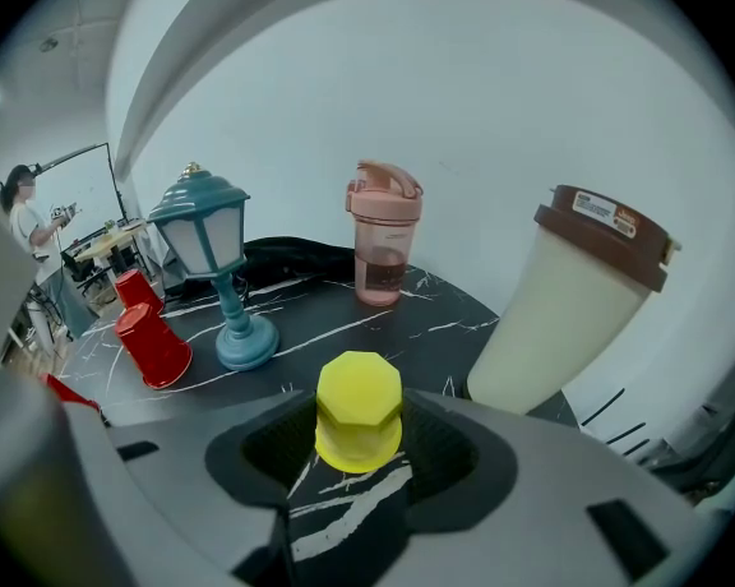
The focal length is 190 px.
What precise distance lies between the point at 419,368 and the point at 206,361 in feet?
0.804

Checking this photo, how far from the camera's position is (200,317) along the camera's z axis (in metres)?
0.230

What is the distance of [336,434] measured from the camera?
9.3cm

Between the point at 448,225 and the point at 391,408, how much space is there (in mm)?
345

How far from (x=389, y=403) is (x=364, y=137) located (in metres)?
0.423

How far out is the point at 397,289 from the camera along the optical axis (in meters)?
0.279

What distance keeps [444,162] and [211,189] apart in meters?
0.345

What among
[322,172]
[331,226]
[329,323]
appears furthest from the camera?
[331,226]

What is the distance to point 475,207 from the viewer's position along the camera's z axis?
12.04 inches

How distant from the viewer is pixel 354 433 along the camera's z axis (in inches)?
3.55

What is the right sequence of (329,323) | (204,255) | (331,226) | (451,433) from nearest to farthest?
(451,433) < (204,255) < (329,323) < (331,226)

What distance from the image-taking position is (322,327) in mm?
239

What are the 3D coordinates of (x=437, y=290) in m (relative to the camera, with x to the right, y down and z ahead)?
(0.122, -0.006, 0.328)

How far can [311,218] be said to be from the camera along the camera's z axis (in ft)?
1.503

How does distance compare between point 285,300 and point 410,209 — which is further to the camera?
point 285,300

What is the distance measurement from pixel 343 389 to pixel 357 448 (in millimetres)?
44

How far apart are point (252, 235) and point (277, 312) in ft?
1.600

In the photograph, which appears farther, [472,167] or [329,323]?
[472,167]

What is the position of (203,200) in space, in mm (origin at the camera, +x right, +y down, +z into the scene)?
(-103, -60, 91)

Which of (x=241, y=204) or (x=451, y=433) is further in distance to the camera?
(x=241, y=204)

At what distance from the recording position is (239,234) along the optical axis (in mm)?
131

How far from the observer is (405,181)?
0.656 feet

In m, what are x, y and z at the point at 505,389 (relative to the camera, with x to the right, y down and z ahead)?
(0.111, 0.076, 0.126)
